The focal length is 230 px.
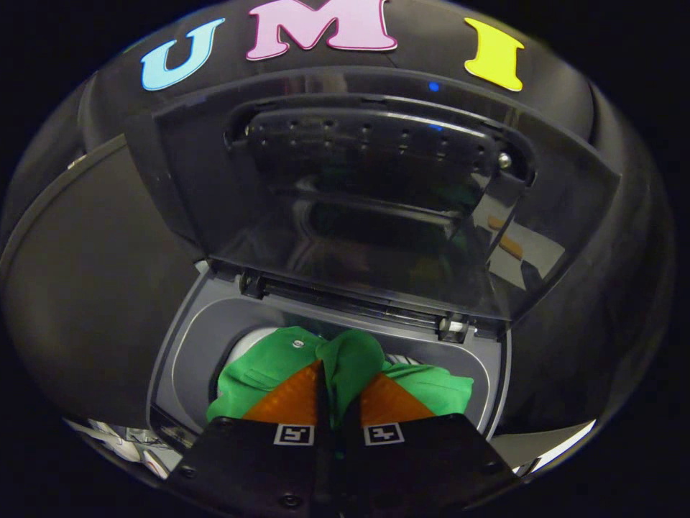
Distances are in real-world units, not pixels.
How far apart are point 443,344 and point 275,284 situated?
220 mm

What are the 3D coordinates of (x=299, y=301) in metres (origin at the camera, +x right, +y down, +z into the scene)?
(-0.056, 0.060, 0.275)

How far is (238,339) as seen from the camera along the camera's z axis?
0.277 meters

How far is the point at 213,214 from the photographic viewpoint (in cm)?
22.6

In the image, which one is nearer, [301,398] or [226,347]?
[301,398]

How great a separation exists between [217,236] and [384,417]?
0.889 feet

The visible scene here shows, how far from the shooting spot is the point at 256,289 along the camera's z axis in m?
0.273

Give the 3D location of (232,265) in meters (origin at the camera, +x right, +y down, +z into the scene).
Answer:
(-0.154, 0.010, 0.291)

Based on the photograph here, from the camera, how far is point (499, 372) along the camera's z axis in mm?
225

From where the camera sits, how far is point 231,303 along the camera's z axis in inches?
10.05

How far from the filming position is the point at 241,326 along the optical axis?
27.8 centimetres

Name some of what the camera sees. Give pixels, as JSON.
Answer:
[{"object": "small pale fleck", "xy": [77, 160]}, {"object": "washing machine", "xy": [177, 374]}, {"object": "narrow bright strip", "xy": [566, 439]}]

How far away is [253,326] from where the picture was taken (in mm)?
290

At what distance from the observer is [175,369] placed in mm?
175

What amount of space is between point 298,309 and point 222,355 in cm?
13.4

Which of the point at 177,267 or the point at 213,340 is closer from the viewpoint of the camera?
the point at 213,340

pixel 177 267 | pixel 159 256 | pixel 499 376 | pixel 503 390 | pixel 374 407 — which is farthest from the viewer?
pixel 177 267

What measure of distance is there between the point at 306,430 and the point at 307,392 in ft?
0.114
